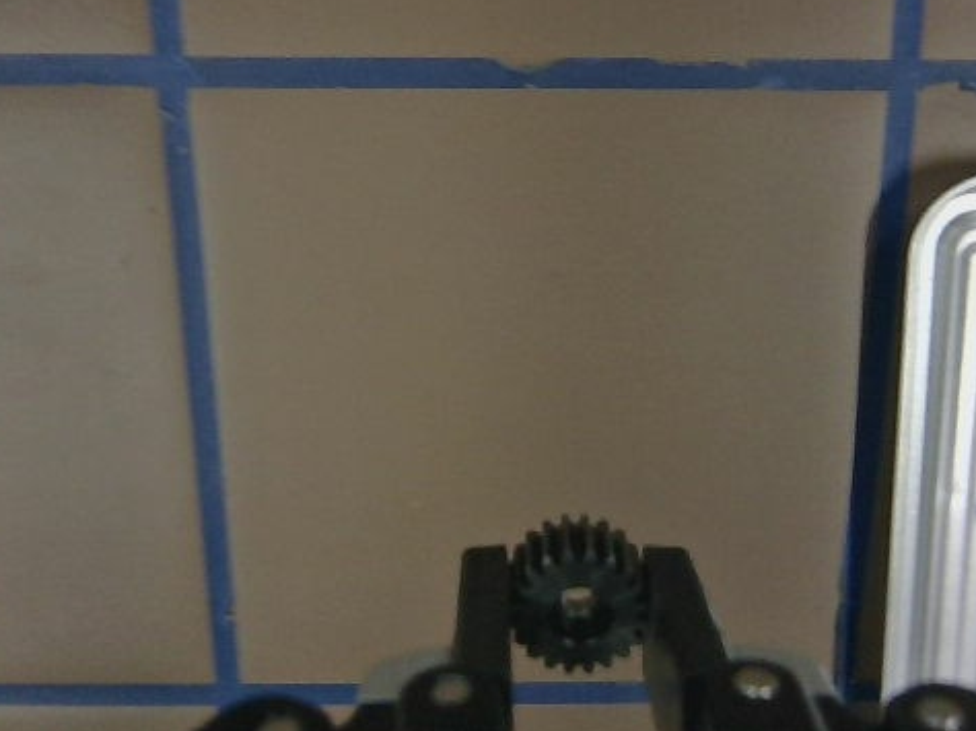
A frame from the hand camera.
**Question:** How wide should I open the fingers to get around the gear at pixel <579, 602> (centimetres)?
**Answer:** 1.9 cm

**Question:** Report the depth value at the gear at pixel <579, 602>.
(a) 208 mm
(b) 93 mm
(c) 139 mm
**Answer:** c

